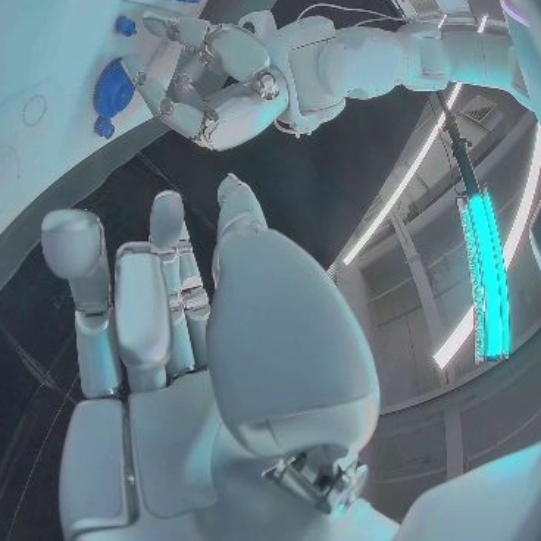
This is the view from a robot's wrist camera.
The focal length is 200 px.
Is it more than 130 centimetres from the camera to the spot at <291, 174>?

no

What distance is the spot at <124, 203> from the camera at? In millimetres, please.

661 millimetres

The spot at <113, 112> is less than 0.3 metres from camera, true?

yes

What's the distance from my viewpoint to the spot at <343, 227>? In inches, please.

45.9 inches

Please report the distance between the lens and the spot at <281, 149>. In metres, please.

0.868 metres

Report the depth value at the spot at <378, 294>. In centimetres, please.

284.2 centimetres

